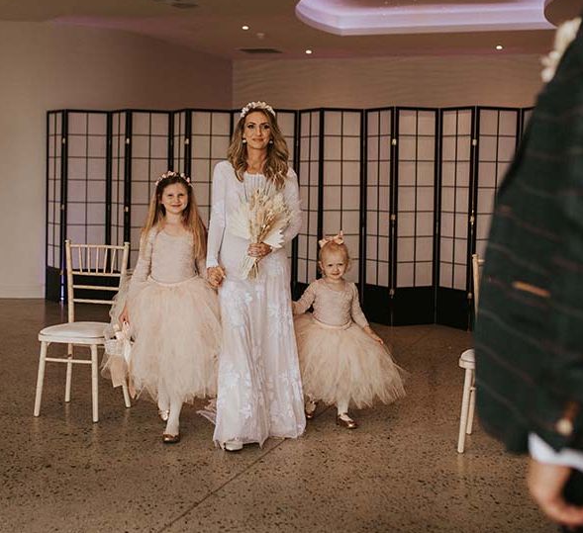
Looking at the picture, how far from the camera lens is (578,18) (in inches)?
48.3

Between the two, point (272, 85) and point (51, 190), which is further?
point (272, 85)

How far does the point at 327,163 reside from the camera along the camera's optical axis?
30.1 feet

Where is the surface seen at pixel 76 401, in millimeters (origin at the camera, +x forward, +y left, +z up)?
(5282, 1209, -763)

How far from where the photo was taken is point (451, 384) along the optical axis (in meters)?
5.99

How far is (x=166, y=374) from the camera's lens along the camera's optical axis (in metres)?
4.38

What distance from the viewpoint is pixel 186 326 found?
4432 mm

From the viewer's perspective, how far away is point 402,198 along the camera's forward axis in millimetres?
8893

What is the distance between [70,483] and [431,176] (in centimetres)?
575

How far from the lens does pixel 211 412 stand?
4.82m

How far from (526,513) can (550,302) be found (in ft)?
8.86

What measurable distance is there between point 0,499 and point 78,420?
125 centimetres

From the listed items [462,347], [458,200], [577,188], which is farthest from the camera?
[458,200]

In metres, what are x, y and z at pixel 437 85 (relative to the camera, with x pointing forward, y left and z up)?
(12.07, -1.88, 2.34)

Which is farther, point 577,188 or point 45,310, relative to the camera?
point 45,310

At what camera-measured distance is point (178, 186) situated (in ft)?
15.5

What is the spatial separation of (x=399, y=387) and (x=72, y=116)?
6.29m

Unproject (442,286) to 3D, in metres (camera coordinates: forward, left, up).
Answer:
(8.83, -1.43, -0.19)

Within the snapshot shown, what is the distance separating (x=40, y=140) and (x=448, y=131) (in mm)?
4466

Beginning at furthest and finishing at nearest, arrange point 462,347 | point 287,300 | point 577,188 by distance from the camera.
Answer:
point 462,347 → point 287,300 → point 577,188

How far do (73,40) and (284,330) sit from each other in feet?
21.8

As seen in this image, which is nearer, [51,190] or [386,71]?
[51,190]

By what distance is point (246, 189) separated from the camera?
4.47 m
